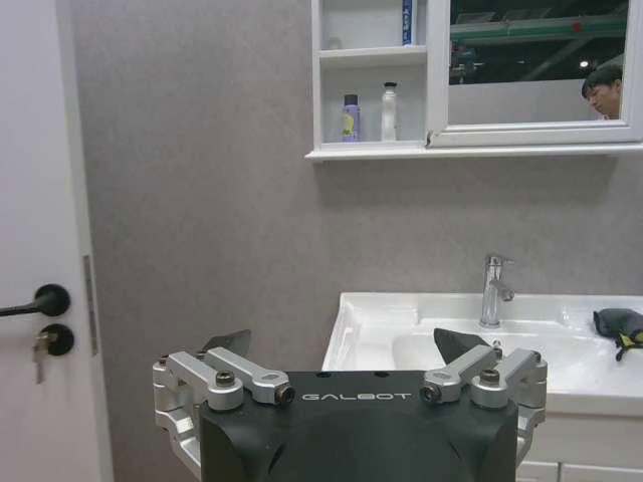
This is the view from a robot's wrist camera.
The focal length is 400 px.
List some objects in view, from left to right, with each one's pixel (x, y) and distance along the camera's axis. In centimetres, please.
metal key: [40, 347]; 55.6 cm
black door handle: [49, 299]; 56.0 cm
white door: [55, 430]; 59.8 cm
purple bottle: [351, 126]; 93.6 cm
white sink: [373, 331]; 96.0 cm
white bottle: [389, 98]; 92.9 cm
blue toothpaste box: [408, 13]; 93.5 cm
chrome faucet: [494, 288]; 94.4 cm

